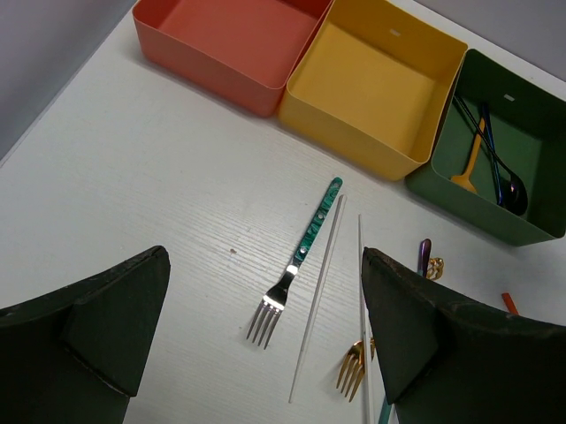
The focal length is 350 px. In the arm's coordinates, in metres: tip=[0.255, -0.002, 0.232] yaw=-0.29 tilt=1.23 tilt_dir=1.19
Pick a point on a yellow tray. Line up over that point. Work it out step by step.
Yellow tray: at (368, 88)
Spot straight below the gripper: (219, 301)
Error right in the image ≈ 0.185 m
Error up in the image ≈ 0.288 m
Image right, in the arm's axes = (cos(yaw), sin(yaw)) = (cos(-0.29), sin(-0.29)) = (0.958, -0.286)
Image up, in the arm's axes = (-sin(yaw), cos(yaw)) = (0.286, 0.958)
Move = error right × image right + error up × image up = 0.185 × (0.958, -0.286) + 0.288 × (0.286, 0.958) = (0.260, 0.223) m
Target = tip + move = (0.255, -0.002) + (0.260, 0.223) = (0.515, 0.221) m
Length of the move = √(0.260² + 0.223²) = 0.343 m
Lined up before moving (within 0.02 m)? 0.343 ≥ 0.02, so no
